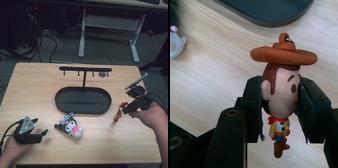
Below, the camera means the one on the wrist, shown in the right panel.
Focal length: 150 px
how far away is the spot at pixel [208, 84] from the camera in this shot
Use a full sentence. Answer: The spot at pixel [208, 84] lies at roughly 28.1 cm from the camera.
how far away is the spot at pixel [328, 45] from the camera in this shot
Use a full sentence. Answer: The spot at pixel [328, 45] lies at roughly 24.2 cm from the camera.
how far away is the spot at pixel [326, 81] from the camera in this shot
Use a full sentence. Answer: The spot at pixel [326, 81] lies at roughly 24.6 cm from the camera.
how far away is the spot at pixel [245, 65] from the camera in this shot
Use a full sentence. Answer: The spot at pixel [245, 65] lies at roughly 26.8 cm from the camera.
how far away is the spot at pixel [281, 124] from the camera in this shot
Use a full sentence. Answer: The spot at pixel [281, 124] lies at roughly 9.2 cm from the camera.
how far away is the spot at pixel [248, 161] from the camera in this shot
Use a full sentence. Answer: The spot at pixel [248, 161] lies at roughly 27.7 cm from the camera.
